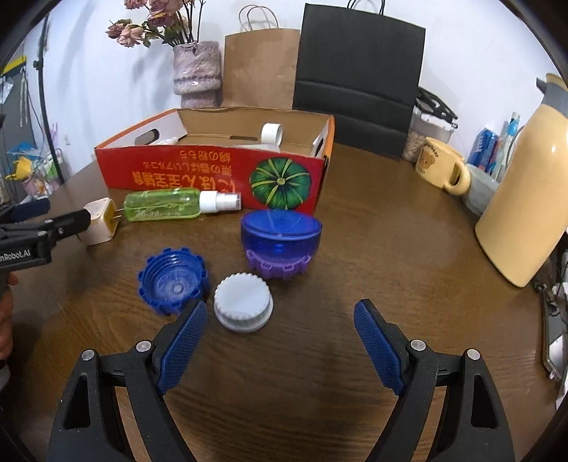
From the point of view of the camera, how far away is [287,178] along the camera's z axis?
0.193 m

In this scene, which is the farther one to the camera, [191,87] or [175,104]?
[175,104]

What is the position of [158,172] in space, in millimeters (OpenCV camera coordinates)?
(-143, -81, 217)

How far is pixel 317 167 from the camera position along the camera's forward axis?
179 mm

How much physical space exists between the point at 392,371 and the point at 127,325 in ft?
0.555

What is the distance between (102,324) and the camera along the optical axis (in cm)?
12.0

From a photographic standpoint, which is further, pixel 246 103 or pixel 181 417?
pixel 246 103

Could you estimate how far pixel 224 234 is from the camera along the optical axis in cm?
20.1

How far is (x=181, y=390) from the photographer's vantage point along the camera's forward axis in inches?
3.97

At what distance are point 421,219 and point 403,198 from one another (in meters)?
0.047

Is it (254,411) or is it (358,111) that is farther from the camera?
(358,111)

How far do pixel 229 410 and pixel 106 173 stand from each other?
33.6cm

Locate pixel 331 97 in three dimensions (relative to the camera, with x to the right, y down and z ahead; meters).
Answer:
(0.103, -0.293, 0.369)

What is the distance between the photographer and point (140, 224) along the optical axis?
20.4cm

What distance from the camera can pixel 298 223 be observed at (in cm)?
17.5

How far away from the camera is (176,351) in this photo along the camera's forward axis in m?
0.072

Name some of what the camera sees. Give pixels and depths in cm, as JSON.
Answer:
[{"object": "white cap", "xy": [243, 302], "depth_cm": 13.4}, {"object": "blue cap", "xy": [174, 281], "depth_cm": 15.0}, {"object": "red cardboard box", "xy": [199, 171], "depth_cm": 20.7}, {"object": "yellow mug", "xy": [442, 167], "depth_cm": 30.8}, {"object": "white plug adapter", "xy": [101, 222], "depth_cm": 16.5}, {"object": "blue jar", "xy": [280, 245], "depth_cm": 15.0}]

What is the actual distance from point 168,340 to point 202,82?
567 millimetres
